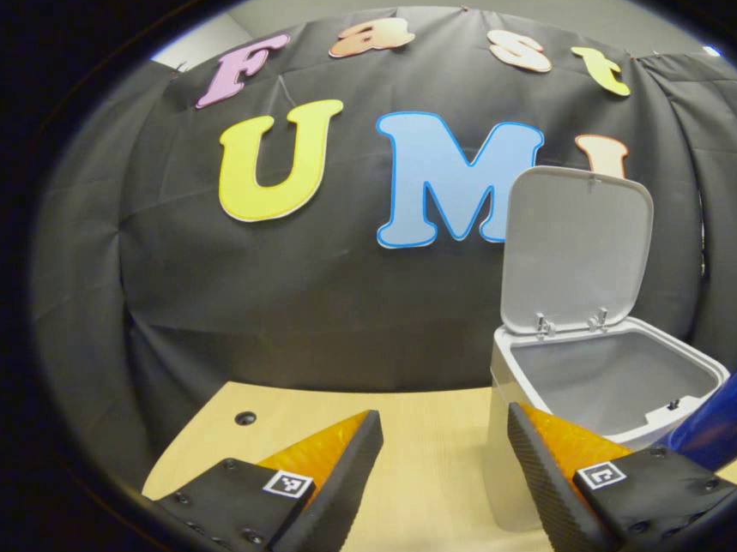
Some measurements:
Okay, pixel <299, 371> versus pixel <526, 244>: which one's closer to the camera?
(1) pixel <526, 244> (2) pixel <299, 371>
1
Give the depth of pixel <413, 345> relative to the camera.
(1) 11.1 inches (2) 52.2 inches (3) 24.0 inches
3
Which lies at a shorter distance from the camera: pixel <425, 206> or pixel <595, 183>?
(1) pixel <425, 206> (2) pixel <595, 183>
2
